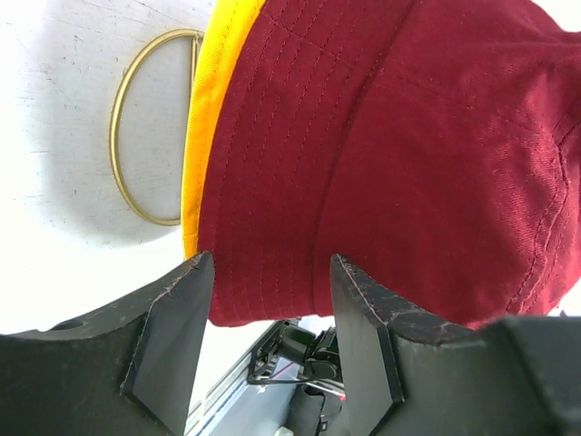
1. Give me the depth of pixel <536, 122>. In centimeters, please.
approx. 13cm
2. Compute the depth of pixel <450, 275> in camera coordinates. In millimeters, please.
approx. 148mm
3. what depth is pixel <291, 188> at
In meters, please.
approx. 0.15m
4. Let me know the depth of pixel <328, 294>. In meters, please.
approx. 0.16m
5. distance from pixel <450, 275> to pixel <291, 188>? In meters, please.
approx. 0.08m
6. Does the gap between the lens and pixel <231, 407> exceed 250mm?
yes
